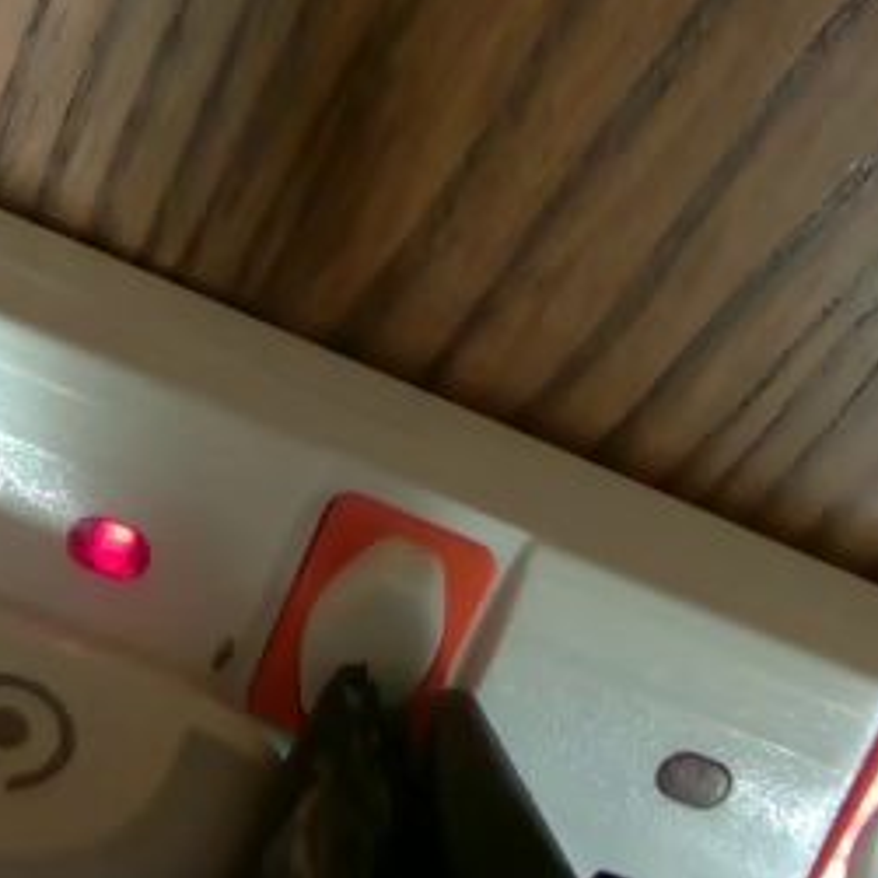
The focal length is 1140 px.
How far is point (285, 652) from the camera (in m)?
0.100
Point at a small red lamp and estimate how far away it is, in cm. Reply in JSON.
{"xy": [113, 550], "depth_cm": 9.7}
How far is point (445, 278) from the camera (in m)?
0.108
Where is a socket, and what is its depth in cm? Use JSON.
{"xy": [715, 652], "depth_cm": 10.0}
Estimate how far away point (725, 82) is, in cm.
9.8
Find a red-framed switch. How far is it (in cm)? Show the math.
Location: (376, 624)
Edge pixels: (287, 595), (455, 666)
Apparent size = sqrt((455 - 287)^2 + (666 - 595)^2) = 182 px
Real size: about 1.6 cm
Distance = focal length * real size / apparent size = 1140 * 1.6 / 182 = 10.0 cm
